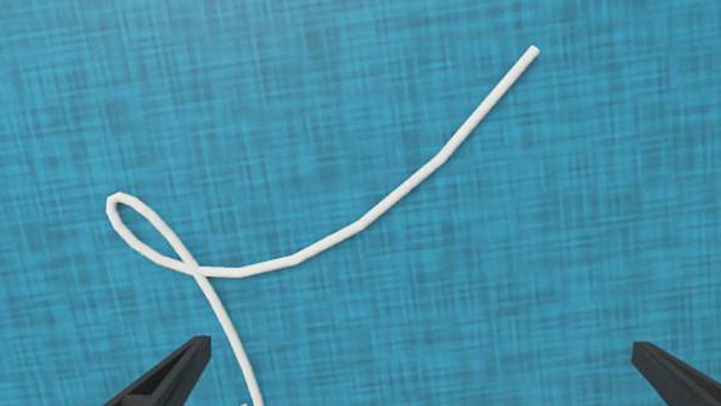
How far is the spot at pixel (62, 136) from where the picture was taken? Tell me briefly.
The range from the camera to the spot at pixel (62, 136) is 234 mm.

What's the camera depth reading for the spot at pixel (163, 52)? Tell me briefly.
From where the picture was taken, the spot at pixel (163, 52) is about 227 mm away.

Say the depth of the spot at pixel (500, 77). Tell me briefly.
The spot at pixel (500, 77) lies at roughly 224 mm from the camera.

